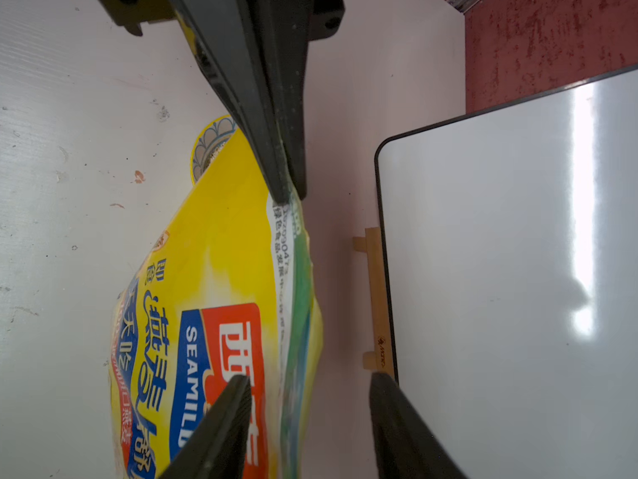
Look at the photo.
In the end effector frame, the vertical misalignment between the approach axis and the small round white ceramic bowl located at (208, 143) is 1.1 inches up.
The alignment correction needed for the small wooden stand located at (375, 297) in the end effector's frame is 3.4 inches right and 5.8 inches down.
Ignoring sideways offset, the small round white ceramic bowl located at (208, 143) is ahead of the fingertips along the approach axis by 9.9 inches.
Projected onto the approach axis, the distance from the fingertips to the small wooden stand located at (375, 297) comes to 9.0 inches.
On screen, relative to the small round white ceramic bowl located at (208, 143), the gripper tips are lower.
